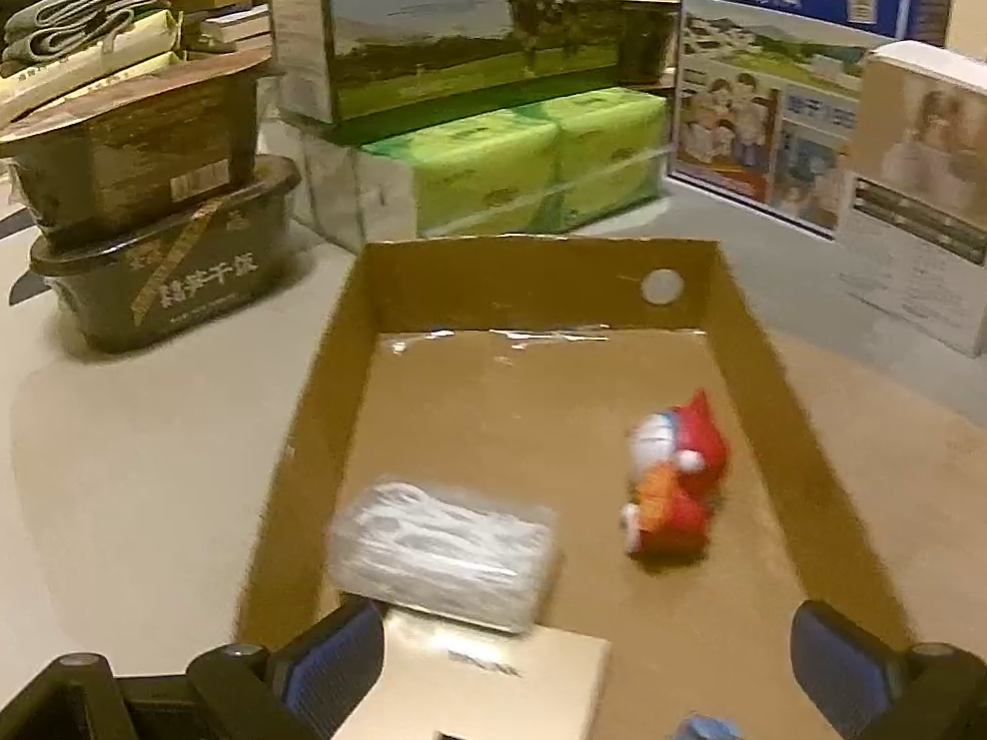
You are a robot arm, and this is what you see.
The estimated width of the toy at (677, 447) is 0.040 meters.
Comparing how far the toy at (677, 447) and the shallow brown cardboard tray at (544, 362) are from the camera, the nearer is the toy.
